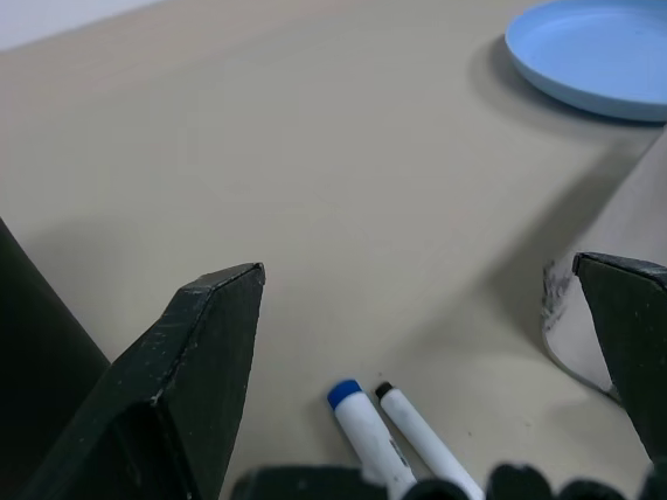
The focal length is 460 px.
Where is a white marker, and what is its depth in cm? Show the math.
Position in the image: (386, 465)
Edge pixels: (355, 449), (388, 430)
Span in pixels = √((388 - 355)² + (449 - 430)²) = 38 px
Actual span ≈ 1.2 cm
Depth = focal length · actual span / span in pixels = 460 · 1.2 / 38 = 14.5 cm
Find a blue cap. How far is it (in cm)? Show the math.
Position in the image: (348, 387)
Edge pixels: (328, 401), (356, 382)
Span in pixels = √((356 - 328)² + (401 - 382)²) = 34 px
Actual span ≈ 1.1 cm
Depth = focal length · actual span / span in pixels = 460 · 1.1 / 34 = 14.9 cm
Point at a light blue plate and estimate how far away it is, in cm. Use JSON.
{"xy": [622, 56], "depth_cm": 35.0}
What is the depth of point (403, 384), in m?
0.17
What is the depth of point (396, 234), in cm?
22.7
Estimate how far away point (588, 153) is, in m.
0.27
